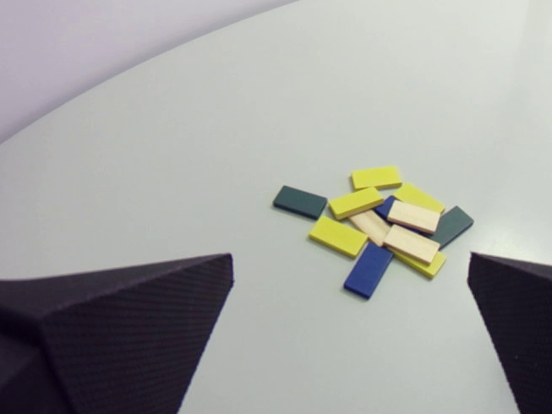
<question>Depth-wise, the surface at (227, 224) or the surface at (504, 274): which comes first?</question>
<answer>the surface at (504, 274)</answer>
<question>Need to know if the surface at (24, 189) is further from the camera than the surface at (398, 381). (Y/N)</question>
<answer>Y</answer>
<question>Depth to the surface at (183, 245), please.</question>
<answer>12.6 inches</answer>
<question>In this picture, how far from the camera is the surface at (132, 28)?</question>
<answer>20.6 inches</answer>
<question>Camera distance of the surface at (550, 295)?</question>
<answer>2.4 inches</answer>
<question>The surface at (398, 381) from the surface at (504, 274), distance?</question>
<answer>6.9 inches</answer>
